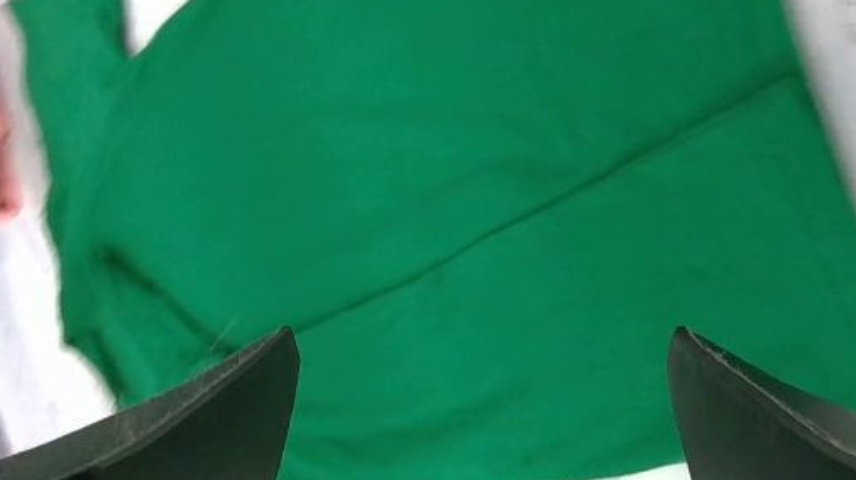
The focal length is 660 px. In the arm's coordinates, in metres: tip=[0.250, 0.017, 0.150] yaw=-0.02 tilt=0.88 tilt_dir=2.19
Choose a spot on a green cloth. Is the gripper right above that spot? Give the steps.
Green cloth: pixel (479, 129)
Spot straight below the gripper: (686, 254)
Error right in the picture ≈ -0.096 m
Error up in the picture ≈ 0.047 m
Picture right, in the arm's axes = (cos(yaw), sin(yaw)) = (cos(-0.02), sin(-0.02)) = (1.000, -0.020)
Picture up, in the arm's axes = (-sin(yaw), cos(yaw)) = (0.020, 1.000)
Move = error right · picture right + error up · picture up = -0.096 · (1.000, -0.020) + 0.047 · (0.020, 1.000) = (-0.095, 0.049) m
New position = tip + move = (0.250, 0.017) + (-0.095, 0.049) = (0.155, 0.066) m
Distance to move = √((-0.095)² + 0.049²) = 0.107 m
Lined up (within 0.02 m)? 0.107 ≥ 0.02, so no
